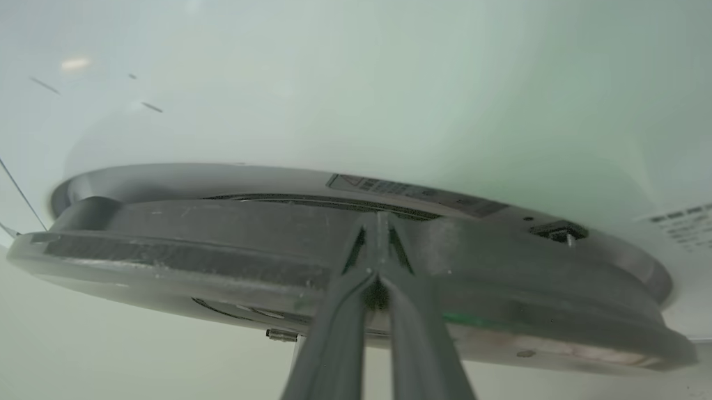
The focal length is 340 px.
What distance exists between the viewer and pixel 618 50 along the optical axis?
6.9 centimetres

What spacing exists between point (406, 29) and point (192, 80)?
0.199 feet

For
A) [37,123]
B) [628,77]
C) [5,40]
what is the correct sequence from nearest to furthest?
[628,77] < [5,40] < [37,123]

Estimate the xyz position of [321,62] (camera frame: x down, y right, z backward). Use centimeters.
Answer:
(-3.3, -0.8, -8.4)

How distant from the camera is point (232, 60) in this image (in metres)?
0.087

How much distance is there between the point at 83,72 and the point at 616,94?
145mm

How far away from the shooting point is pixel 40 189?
18.6 cm

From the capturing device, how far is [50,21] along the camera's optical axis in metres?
0.087

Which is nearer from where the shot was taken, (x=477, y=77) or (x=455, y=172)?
(x=477, y=77)

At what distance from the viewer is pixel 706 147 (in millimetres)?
90

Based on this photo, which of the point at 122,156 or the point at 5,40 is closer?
the point at 5,40

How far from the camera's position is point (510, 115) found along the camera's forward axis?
9.1 cm

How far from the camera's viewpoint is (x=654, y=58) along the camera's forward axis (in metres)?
0.069

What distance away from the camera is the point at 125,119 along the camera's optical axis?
11.9 centimetres

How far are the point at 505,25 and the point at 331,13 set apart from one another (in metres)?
0.035

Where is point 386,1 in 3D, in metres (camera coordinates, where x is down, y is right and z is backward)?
(-0.039, 0.006, -0.067)

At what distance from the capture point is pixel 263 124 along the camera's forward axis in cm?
10.9

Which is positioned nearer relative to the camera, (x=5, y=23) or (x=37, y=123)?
(x=5, y=23)

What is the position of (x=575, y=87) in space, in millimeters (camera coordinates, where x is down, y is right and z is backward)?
(-27, 52, -79)

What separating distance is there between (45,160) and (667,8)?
0.220 metres

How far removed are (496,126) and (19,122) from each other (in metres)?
0.172

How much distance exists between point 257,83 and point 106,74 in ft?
0.153

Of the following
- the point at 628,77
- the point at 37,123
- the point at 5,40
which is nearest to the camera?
the point at 628,77
